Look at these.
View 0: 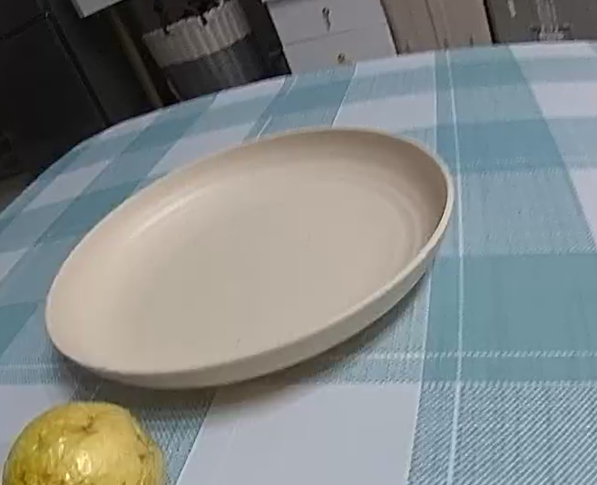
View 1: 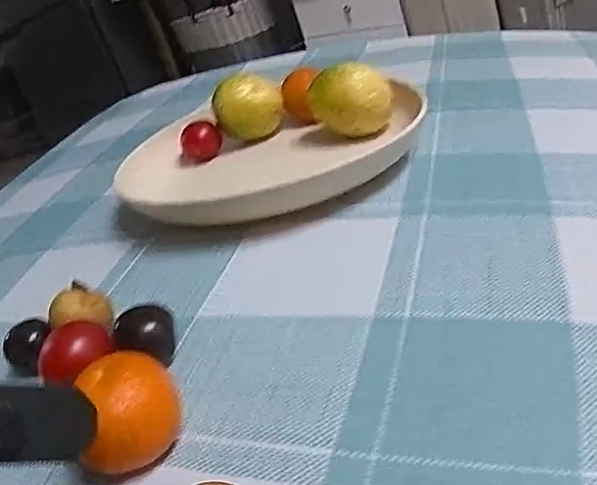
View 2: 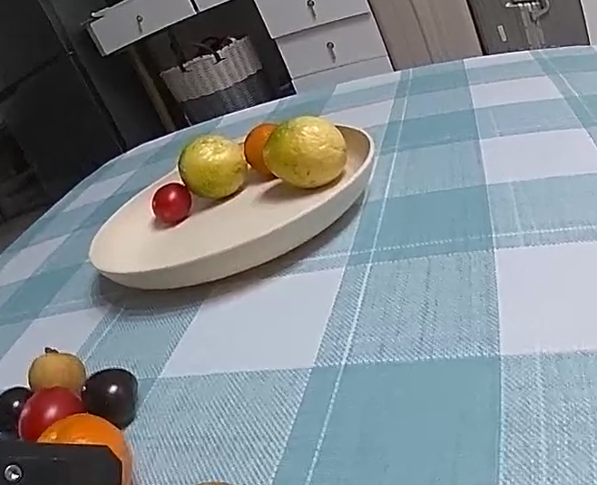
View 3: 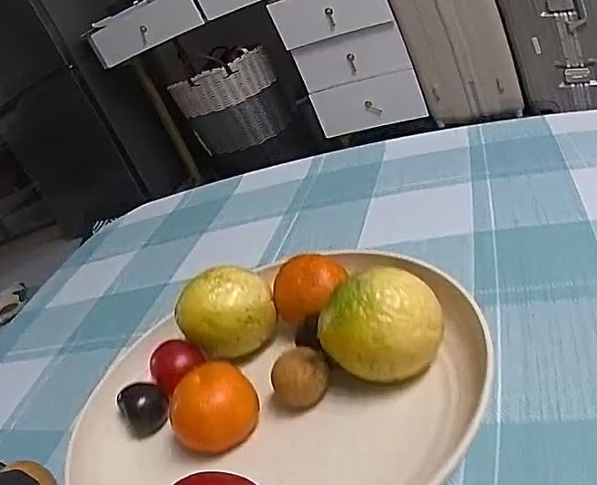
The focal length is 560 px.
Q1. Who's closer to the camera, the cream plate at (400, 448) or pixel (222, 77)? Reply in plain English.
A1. The nearer to the camera, of the cream plate at (400, 448) and pixel (222, 77), is the cream plate at (400, 448).

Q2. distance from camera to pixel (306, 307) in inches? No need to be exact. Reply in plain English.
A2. The camera is separated from pixel (306, 307) by 11 inches.

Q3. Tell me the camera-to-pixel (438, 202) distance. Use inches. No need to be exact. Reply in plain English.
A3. Seen from the camera, pixel (438, 202) lies at a depth of 15 inches.

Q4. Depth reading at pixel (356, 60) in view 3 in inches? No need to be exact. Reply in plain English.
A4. In camera coordinates, pixel (356, 60) in view 3 has a depth of 65 inches.

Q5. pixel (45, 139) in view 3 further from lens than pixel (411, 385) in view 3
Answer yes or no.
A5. yes

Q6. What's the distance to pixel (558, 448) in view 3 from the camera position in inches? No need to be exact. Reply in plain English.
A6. Pixel (558, 448) in view 3 is at a depth of 7 inches.

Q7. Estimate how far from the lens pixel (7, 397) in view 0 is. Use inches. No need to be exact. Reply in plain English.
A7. In camera coordinates, pixel (7, 397) in view 0 has a depth of 9 inches.

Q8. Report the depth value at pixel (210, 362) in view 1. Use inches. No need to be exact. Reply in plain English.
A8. Pixel (210, 362) in view 1 is at a depth of 8 inches.

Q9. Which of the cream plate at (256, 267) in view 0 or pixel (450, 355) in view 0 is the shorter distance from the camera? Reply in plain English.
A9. Looking at the cream plate at (256, 267) in view 0 and pixel (450, 355) in view 0, the camera sits closer to pixel (450, 355) in view 0.

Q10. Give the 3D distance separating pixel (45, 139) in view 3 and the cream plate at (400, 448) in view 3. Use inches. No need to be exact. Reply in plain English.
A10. The actual distance between pixel (45, 139) in view 3 and the cream plate at (400, 448) in view 3 is close to 85 inches.

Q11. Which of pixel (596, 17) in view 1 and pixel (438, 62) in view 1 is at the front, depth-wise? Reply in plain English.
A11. Checking pixel (596, 17) in view 1 against pixel (438, 62) in view 1, the one with less depth is pixel (438, 62) in view 1.

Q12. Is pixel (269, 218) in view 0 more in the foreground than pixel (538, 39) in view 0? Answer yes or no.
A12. yes

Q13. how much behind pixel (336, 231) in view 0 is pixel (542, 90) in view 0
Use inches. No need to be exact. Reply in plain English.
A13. The additional distance from the camera to pixel (542, 90) in view 0, beyond pixel (336, 231) in view 0, is 4 inches.

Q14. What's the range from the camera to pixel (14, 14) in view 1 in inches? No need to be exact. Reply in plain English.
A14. The z-distance from the camera to pixel (14, 14) in view 1 is 77 inches.

